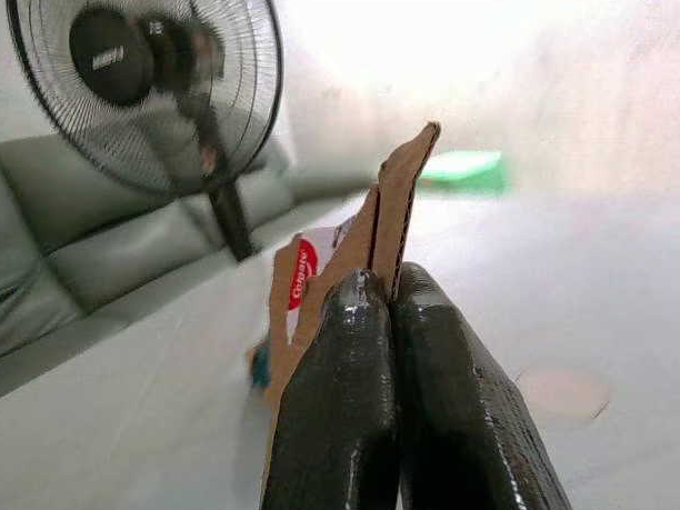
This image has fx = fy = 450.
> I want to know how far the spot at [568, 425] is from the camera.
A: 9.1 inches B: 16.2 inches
A
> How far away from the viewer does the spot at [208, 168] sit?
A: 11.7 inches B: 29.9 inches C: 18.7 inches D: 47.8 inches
B
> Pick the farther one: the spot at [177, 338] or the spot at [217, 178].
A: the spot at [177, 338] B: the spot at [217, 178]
B
